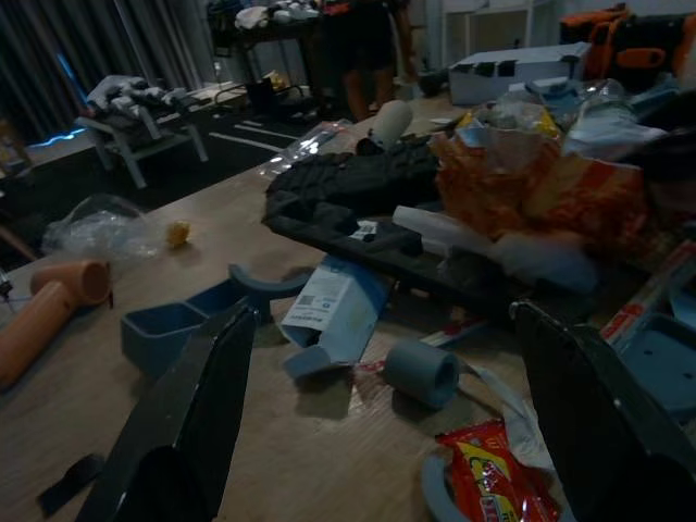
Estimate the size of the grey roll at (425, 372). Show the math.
Real size ~ 3.9 cm
Opposite edges: (388, 354), (455, 387)
Size in pixels = sqrt((455 - 388)**2 + (387 - 354)**2) = 75 px
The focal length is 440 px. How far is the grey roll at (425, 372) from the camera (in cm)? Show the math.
Distance = focal length * real size / size in pixels = 440 * 3.9 / 75 = 22.9 cm
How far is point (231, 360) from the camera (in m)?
0.085
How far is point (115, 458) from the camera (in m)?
0.065
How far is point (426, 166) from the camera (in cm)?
41.1
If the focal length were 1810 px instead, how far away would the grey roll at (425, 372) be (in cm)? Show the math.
Distance = focal length * real size / size in pixels = 1810 * 3.9 / 75 = 94.1 cm
